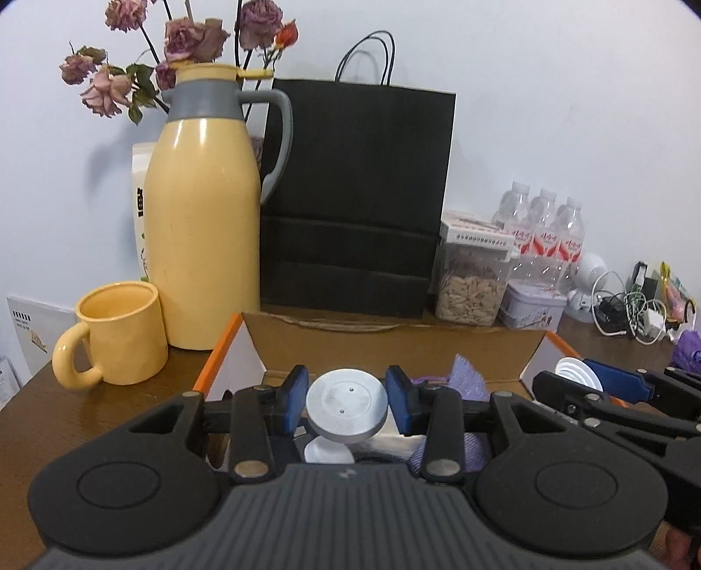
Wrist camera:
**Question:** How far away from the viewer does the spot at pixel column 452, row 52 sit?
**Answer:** 0.427 metres.

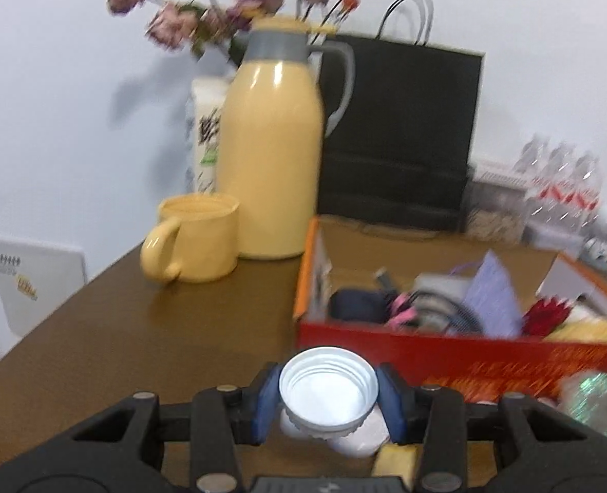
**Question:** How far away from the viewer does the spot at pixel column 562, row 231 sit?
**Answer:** 0.577 metres.

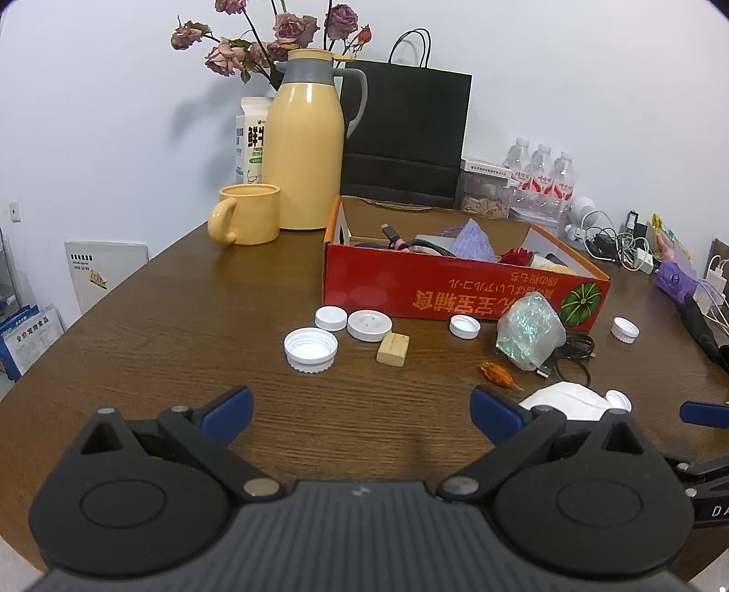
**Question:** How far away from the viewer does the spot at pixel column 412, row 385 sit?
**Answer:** 0.252 metres.

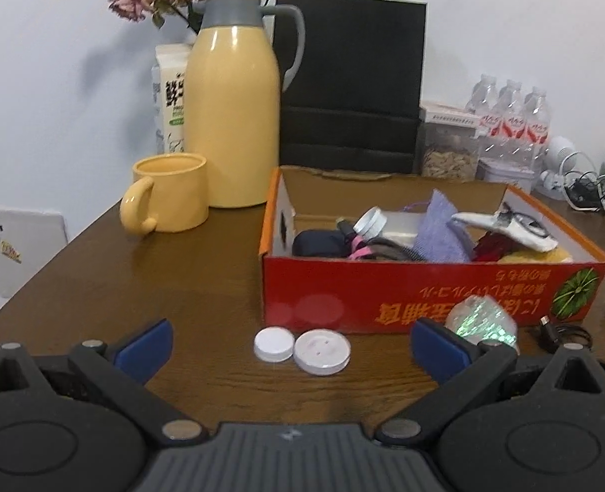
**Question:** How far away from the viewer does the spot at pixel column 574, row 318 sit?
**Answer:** 0.299 metres.

